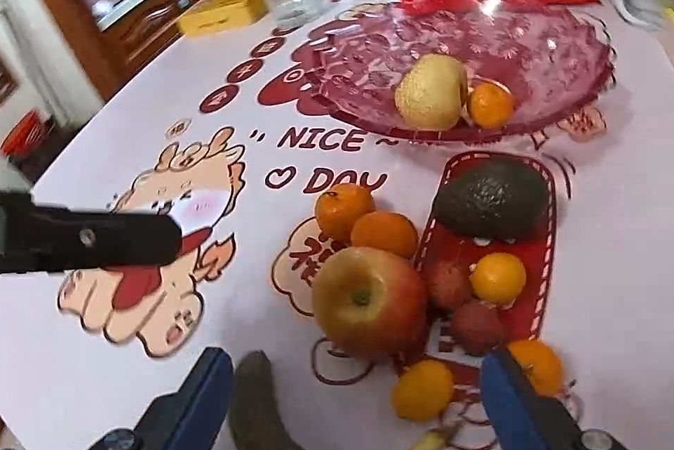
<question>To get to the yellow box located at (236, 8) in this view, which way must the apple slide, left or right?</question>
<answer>left</answer>
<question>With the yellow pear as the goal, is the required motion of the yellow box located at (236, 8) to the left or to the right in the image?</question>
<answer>right</answer>
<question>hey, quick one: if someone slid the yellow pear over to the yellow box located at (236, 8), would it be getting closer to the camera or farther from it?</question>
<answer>farther</answer>
